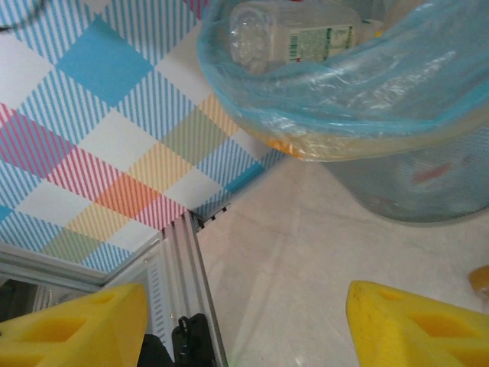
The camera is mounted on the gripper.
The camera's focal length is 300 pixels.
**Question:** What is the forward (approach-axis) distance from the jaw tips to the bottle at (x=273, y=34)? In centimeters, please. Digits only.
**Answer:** 17.2

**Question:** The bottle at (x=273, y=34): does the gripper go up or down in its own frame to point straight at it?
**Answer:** up

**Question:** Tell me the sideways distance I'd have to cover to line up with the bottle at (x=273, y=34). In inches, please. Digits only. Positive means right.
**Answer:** 0.8

